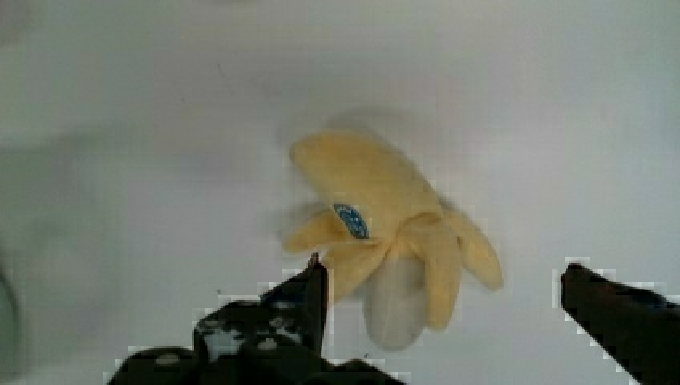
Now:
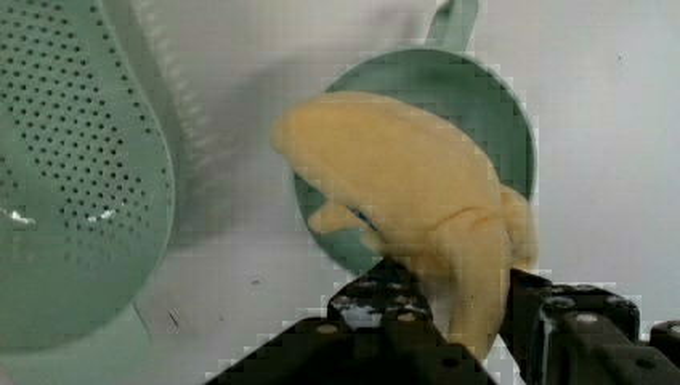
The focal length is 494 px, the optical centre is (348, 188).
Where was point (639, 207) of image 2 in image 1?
out of view
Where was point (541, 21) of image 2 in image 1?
out of view
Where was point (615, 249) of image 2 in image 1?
out of view
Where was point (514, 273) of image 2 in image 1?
on the gripper
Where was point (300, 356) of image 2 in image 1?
on the gripper
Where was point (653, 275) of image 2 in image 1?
out of view
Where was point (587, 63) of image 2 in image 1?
out of view
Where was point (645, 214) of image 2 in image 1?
out of view
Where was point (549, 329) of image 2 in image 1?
on the gripper
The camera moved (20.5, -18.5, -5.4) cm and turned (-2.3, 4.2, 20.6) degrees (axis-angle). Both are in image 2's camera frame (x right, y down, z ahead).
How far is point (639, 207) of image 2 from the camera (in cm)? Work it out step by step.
Match in image 1: out of view, so can't triangulate
Depth by eye ≈ 30.5 cm
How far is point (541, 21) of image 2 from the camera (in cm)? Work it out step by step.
Match in image 1: out of view, so can't triangulate
Depth by eye ≈ 30.6 cm
